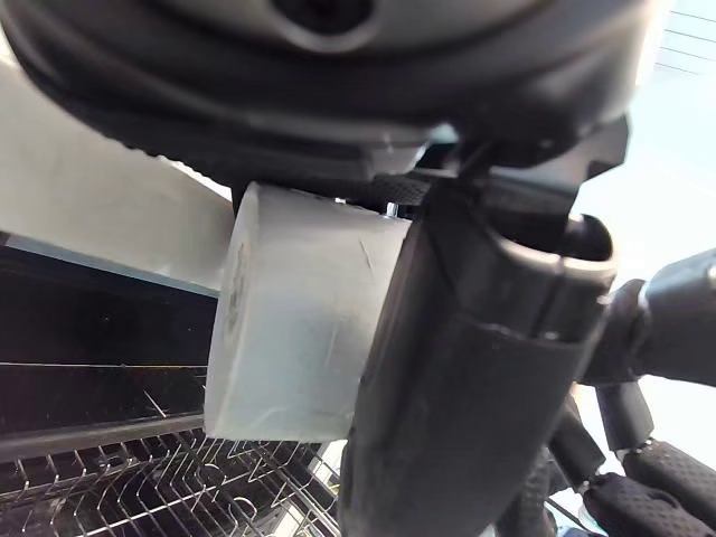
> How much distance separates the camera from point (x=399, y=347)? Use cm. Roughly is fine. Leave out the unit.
6
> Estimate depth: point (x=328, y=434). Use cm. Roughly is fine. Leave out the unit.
8
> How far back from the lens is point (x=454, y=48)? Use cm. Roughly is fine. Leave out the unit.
4
